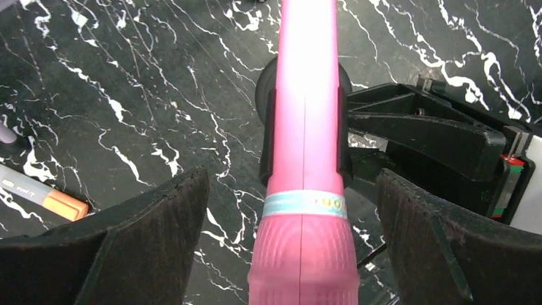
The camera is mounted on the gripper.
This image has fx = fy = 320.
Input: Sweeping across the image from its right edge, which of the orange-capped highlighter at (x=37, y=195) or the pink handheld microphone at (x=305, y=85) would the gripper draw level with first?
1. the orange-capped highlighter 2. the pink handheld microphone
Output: 2. the pink handheld microphone
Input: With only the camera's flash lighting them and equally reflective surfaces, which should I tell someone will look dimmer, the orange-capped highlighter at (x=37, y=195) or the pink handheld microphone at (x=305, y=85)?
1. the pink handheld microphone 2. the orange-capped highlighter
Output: 2. the orange-capped highlighter
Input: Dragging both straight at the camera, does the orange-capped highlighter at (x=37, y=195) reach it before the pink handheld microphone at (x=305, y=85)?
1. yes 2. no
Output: 2. no
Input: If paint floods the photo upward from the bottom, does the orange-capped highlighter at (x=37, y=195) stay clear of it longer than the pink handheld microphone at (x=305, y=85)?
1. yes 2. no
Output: 2. no
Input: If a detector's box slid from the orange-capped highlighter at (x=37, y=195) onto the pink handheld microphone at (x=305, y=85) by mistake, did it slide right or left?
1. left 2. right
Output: 2. right
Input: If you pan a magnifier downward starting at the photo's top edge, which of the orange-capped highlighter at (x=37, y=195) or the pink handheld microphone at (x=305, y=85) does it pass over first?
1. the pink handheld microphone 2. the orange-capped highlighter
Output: 1. the pink handheld microphone
